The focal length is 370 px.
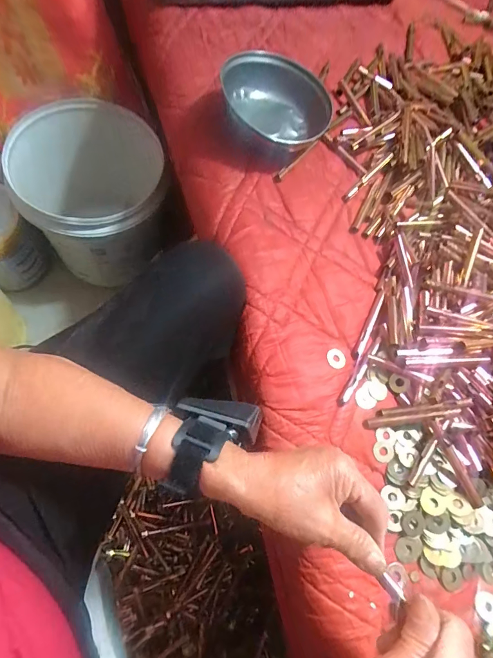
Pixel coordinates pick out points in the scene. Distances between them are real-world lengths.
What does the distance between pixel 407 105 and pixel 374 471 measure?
1.548 feet

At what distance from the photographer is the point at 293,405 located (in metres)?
0.37

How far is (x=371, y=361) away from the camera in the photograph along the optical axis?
0.40 metres

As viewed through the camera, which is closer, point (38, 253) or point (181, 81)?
point (181, 81)

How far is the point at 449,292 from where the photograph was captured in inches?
15.70

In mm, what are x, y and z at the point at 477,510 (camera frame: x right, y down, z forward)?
(219, 172, 353)

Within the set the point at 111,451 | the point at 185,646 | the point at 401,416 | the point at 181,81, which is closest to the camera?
the point at 111,451

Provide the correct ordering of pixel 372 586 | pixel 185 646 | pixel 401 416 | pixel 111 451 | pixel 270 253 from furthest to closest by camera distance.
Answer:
pixel 185 646
pixel 270 253
pixel 401 416
pixel 372 586
pixel 111 451

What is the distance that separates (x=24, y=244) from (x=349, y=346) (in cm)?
65.4

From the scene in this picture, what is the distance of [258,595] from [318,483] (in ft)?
1.57

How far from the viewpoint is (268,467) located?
26.3cm

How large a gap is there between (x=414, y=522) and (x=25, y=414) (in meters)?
0.35

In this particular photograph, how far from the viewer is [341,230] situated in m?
0.46

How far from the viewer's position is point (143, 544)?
56.8 centimetres

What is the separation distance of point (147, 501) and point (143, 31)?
2.502 feet

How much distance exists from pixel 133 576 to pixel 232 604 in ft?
0.55

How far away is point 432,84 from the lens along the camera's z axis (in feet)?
1.85

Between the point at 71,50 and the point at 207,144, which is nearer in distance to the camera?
the point at 207,144

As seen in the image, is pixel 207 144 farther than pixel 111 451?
Yes

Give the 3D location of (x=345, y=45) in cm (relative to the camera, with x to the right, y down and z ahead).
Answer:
(15.3, -43.7, 57.4)

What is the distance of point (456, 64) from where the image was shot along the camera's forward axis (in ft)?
1.96

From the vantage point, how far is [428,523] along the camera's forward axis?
34.8 cm

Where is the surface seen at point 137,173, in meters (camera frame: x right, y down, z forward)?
(-0.257, -0.366, 0.877)
